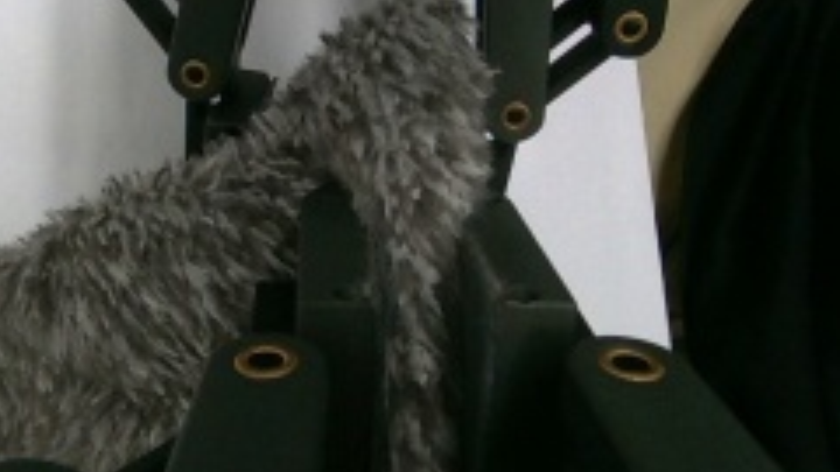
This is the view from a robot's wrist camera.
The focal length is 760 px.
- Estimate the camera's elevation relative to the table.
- 18.1 centimetres
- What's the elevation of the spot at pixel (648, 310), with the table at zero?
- 0.0 centimetres
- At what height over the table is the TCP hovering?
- 6.8 centimetres
